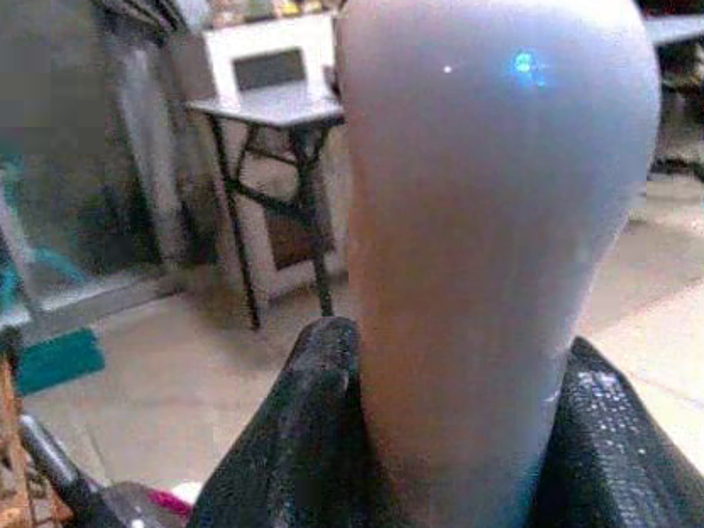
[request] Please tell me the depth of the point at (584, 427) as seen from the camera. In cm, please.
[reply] The point at (584, 427) sits about 6.8 cm away.
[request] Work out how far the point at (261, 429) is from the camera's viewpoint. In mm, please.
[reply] Close to 68 mm.
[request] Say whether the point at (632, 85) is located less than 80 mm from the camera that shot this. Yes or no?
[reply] Yes.
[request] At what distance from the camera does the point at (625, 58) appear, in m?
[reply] Maybe 0.061 m.
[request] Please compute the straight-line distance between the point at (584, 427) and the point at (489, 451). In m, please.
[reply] 0.012 m or so.
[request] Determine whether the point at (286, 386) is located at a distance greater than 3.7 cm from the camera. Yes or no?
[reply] Yes.
